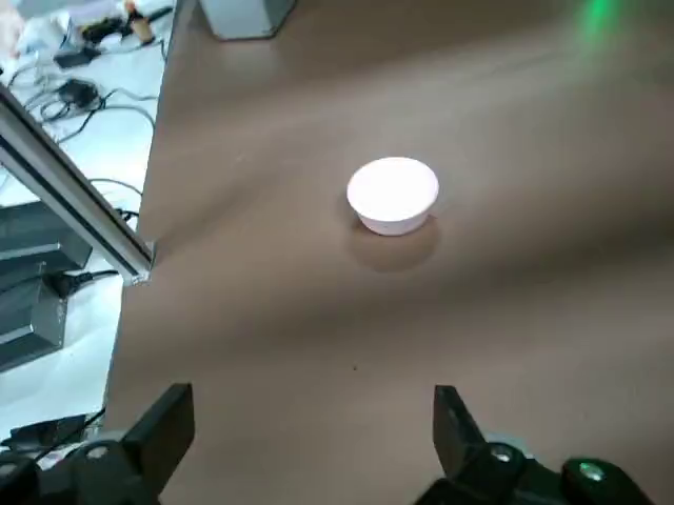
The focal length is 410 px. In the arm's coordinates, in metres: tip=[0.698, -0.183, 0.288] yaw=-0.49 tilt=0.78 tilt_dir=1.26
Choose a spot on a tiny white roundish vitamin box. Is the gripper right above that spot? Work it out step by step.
Tiny white roundish vitamin box: pixel (392, 192)
Spot straight below the gripper: (390, 490)
Offset right in the picture: about 0.031 m
Offset up in the picture: about 0.346 m
Picture right, in the arm's axes = (cos(yaw), sin(yaw)) = (cos(-0.49), sin(-0.49)) = (0.882, -0.471)
Picture up, in the arm's axes = (-sin(yaw), cos(yaw)) = (0.471, 0.882)
Move = offset right * picture right + offset up * picture up = 0.031 * (0.882, -0.471) + 0.346 * (0.471, 0.882) = (0.190, 0.291) m
New position = tip + move = (0.698, -0.183) + (0.190, 0.291) = (0.888, 0.108) m
Distance to move = sqrt(0.190^2 + 0.291^2) = 0.348 m
Lined up (within 0.02 m)? 0.348 >= 0.02, so no
